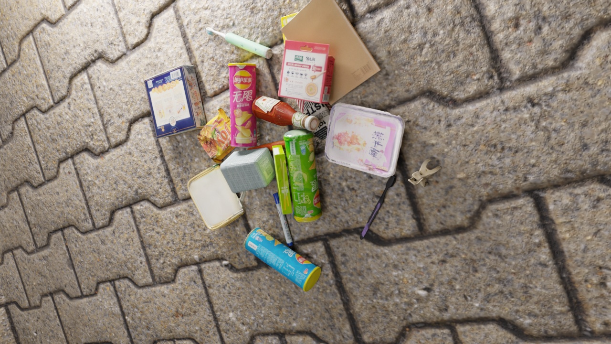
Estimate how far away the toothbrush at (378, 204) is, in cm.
101.5
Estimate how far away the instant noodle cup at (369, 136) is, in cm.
97.0
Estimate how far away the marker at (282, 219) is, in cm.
116.4
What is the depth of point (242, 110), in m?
1.09
